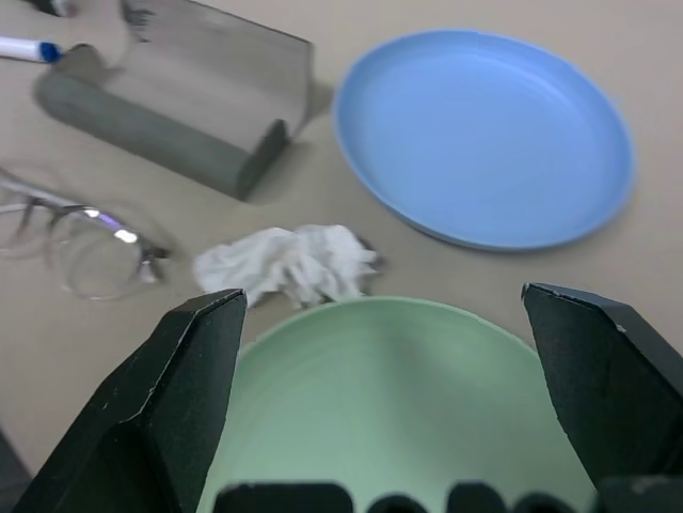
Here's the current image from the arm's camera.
At what distance from the camera does pixel (123, 364) appear in cm? Return JSON. Answer: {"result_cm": 6.6}
what depth is pixel (282, 128) at
Answer in cm. Return JSON. Answer: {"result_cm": 26.7}
How far does pixel (60, 457) lie from the point of view of this shot in cm? Return JSON. Answer: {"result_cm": 5.3}
Next, the distance between pixel (60, 457) and pixel (422, 448). Answer in cm. Return JSON. Answer: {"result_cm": 16.8}
